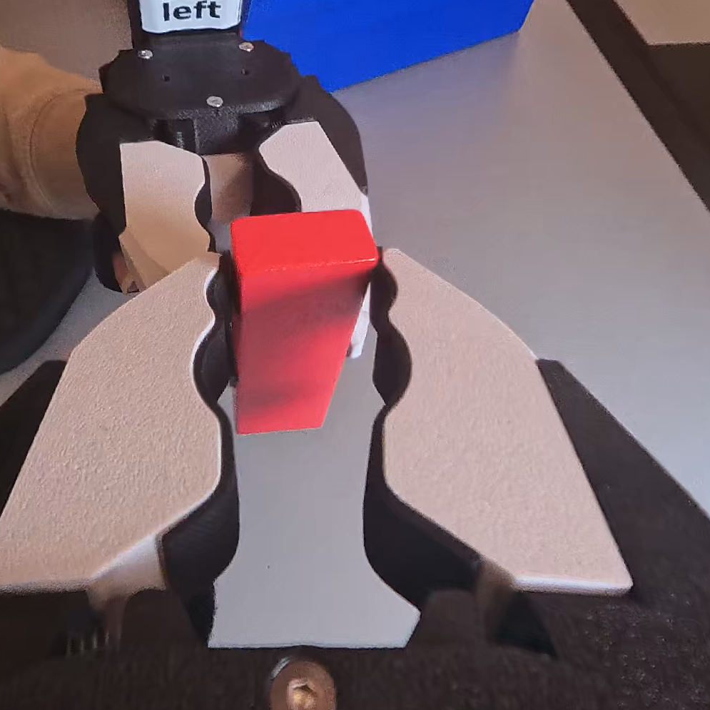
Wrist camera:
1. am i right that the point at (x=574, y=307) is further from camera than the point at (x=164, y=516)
yes
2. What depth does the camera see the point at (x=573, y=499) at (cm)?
7.6
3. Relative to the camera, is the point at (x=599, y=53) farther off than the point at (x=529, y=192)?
yes
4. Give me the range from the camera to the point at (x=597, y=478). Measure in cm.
7.9
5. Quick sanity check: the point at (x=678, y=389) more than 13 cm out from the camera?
yes
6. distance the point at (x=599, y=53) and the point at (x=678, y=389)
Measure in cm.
32.7
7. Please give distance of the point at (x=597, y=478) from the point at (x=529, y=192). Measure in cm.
35.8
